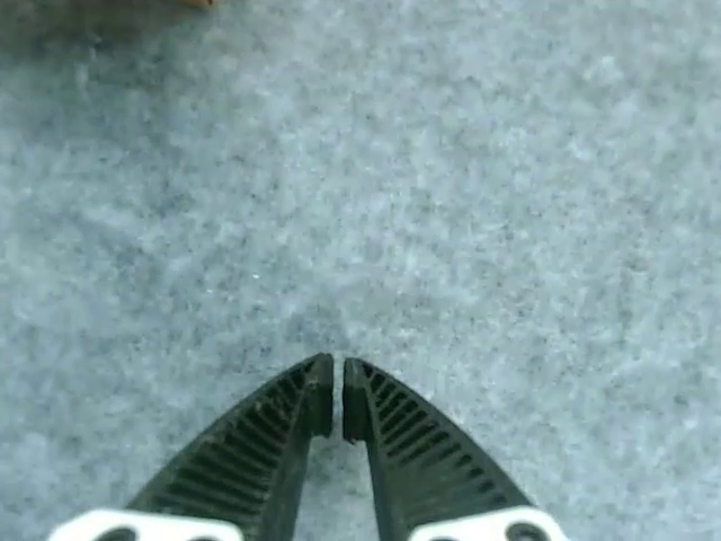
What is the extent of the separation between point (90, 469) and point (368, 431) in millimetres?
76

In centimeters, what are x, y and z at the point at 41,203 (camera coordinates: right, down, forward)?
(-8.9, -1.8, 13.7)

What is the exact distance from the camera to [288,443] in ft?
0.31

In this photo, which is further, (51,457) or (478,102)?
(478,102)

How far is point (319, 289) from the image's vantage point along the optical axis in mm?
140

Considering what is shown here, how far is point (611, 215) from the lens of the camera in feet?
0.49

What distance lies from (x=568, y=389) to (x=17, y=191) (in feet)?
0.52

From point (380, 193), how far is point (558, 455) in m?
0.09

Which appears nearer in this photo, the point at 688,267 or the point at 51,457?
the point at 51,457

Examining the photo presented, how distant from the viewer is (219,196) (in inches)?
5.55

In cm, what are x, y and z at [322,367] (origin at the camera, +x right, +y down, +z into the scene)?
(-1.2, 2.2, 11.6)

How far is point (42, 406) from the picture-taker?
0.13 metres

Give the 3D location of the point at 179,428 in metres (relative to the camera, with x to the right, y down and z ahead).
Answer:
(-0.050, 0.041, 0.132)

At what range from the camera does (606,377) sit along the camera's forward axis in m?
0.14

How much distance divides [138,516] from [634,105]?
0.541ft

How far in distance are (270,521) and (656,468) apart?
0.11 m

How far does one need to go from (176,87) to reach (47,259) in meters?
0.06

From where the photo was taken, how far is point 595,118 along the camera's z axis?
15.4cm

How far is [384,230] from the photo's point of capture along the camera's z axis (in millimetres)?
144

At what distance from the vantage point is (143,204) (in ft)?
0.46
